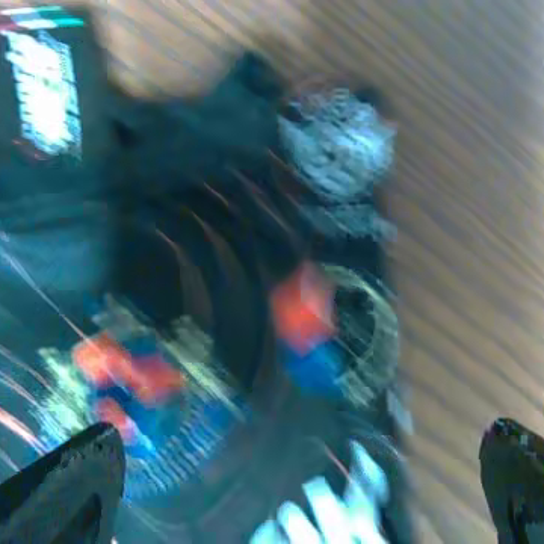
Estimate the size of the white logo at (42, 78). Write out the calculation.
True size ≈ 3.3 cm
Edge pixels: (35, 38), (57, 152)
Apparent size = √((57 − 35)² + (152 − 38)²) = 116 px
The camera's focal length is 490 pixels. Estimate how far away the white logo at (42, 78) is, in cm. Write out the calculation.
Distance = focal length × true size / apparent size = 490 × 3.3 / 116 = 13.9 cm
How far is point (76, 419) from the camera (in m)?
0.128
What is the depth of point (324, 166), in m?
0.153
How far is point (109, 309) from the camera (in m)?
0.132
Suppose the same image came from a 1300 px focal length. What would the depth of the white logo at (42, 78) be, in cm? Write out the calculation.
Distance = focal length × true size / apparent size = 1300 × 3.3 / 116 = 37.0 cm
